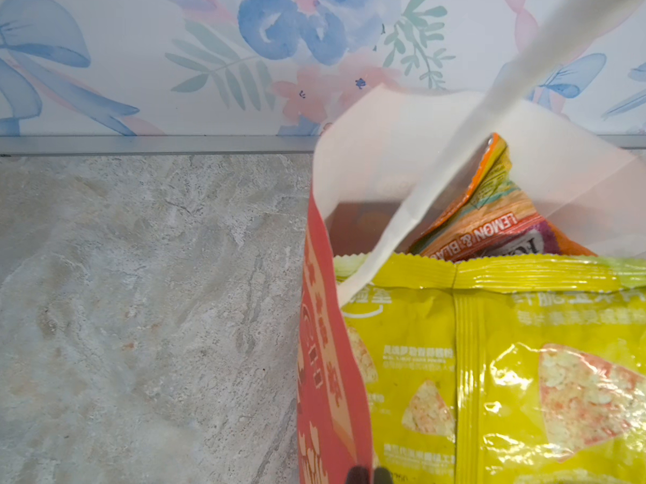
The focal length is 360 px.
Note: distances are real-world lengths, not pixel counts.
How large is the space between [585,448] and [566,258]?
0.216 ft

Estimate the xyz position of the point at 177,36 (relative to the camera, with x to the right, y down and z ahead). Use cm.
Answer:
(-13.0, -17.6, 37.8)

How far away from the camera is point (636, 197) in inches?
5.50

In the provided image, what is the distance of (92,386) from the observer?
0.333 m

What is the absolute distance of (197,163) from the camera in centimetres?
43.8

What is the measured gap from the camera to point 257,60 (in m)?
0.401

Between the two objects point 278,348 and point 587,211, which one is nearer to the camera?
point 587,211

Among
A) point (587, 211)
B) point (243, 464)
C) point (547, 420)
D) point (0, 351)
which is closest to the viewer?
point (547, 420)

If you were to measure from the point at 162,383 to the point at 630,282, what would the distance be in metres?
0.351

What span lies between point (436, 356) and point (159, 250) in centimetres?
33.4

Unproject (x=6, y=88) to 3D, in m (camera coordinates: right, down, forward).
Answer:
(-0.297, -0.135, 0.411)

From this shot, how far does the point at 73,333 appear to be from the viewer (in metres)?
0.352

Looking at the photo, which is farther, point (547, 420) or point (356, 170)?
point (356, 170)

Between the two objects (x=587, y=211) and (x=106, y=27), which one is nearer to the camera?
(x=587, y=211)

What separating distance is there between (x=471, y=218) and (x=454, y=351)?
2.25 inches

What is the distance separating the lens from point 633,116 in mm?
509

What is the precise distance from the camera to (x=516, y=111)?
141 mm

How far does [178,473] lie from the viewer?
304mm

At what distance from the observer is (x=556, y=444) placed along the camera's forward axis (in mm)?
115

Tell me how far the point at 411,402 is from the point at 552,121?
0.387ft

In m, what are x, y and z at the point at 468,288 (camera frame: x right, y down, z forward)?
(0.055, 0.016, 0.128)

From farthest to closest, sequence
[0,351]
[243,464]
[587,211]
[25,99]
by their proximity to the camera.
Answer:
[25,99] → [0,351] → [243,464] → [587,211]

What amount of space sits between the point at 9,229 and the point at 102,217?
0.077 m
